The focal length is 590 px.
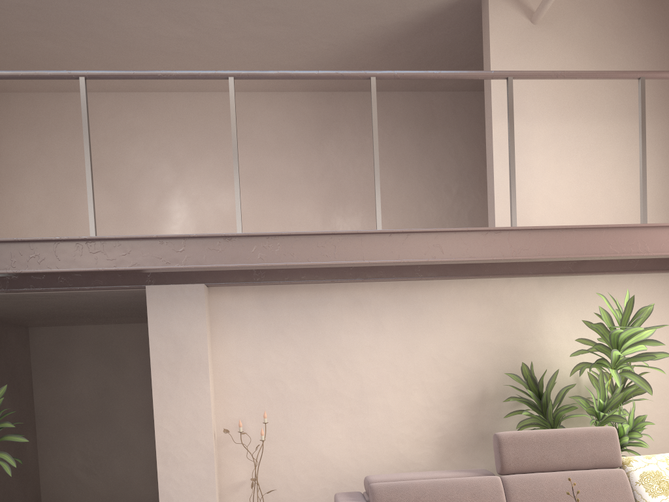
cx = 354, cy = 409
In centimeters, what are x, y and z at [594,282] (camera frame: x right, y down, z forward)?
(186, -98, 458)

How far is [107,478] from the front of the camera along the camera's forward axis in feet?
21.9

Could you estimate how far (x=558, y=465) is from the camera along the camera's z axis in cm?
363

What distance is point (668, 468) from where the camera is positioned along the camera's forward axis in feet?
11.8

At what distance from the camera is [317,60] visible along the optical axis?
548cm

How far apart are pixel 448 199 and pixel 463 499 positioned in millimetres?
3920

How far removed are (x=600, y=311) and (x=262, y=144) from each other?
3.93m

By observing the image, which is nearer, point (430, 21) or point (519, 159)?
point (519, 159)

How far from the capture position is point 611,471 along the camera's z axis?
11.9 feet

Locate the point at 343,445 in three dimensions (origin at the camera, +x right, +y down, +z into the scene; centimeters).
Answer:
(-8, 27, 447)

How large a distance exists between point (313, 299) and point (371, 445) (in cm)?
117

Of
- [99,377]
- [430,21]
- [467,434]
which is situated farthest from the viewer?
[99,377]

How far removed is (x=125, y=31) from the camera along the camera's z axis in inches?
193

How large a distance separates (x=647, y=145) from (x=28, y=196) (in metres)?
5.68

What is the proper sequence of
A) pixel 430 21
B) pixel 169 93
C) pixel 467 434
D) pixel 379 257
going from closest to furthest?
pixel 379 257 → pixel 467 434 → pixel 430 21 → pixel 169 93

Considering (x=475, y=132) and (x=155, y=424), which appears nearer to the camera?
(x=155, y=424)

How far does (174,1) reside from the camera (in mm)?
4542

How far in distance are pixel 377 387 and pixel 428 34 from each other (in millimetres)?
3190

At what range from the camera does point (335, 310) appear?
174 inches

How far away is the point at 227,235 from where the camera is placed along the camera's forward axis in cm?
359

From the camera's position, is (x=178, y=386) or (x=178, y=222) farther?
(x=178, y=222)

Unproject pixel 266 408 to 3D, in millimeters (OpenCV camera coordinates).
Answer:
(-652, -3, 4401)

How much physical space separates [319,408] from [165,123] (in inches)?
143
